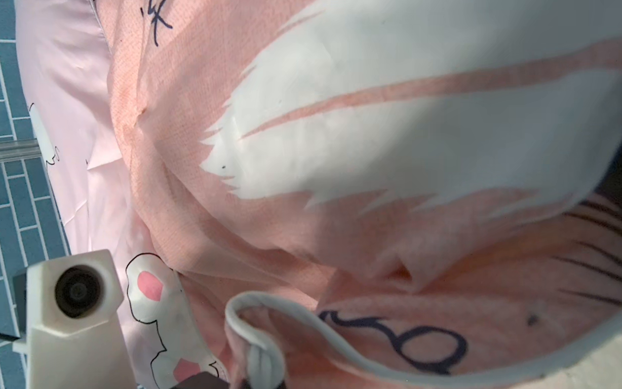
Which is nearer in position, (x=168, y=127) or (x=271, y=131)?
(x=271, y=131)

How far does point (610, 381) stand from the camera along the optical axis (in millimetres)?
165

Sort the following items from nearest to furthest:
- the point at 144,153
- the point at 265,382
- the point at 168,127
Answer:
the point at 265,382 → the point at 168,127 → the point at 144,153

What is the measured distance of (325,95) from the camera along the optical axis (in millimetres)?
109

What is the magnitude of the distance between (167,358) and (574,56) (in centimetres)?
33.9

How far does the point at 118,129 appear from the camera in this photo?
0.850 feet

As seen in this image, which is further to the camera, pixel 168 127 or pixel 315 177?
pixel 168 127

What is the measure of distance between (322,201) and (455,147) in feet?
0.140

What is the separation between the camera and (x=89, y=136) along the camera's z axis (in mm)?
355

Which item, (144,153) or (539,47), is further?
(144,153)

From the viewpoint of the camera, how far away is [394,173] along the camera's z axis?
103mm

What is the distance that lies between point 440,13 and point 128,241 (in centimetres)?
31.3

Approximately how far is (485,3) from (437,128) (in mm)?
28

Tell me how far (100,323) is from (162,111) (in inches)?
4.39

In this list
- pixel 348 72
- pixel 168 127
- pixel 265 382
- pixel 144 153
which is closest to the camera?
pixel 265 382

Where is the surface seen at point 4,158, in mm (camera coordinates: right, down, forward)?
(-709, -79, 672)

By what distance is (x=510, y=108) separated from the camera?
3.48 inches

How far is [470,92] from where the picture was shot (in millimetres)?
90

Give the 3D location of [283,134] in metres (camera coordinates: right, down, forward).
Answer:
(-0.011, -0.020, 0.122)

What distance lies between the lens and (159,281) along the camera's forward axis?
304mm

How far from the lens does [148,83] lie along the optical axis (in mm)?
195

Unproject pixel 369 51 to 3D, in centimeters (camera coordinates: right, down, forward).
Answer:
(1.5, -3.7, 9.9)
